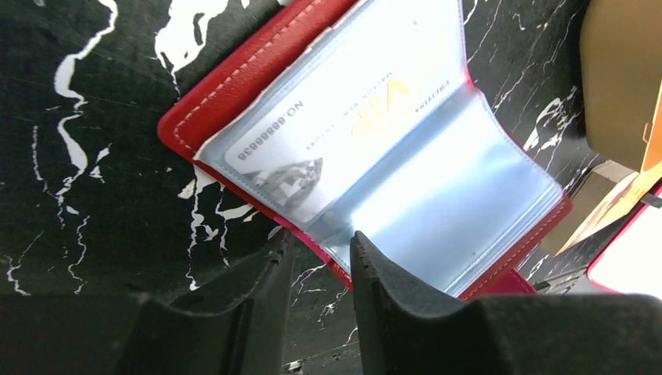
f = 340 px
Along the gripper's forward direction, how far do the fingertips have left to the white credit card at (320, 132) (cm)? Leave out the unit.
=> 0.5
On which side, left or right, of the fingers is the red cover at (217, 101)?
=> left
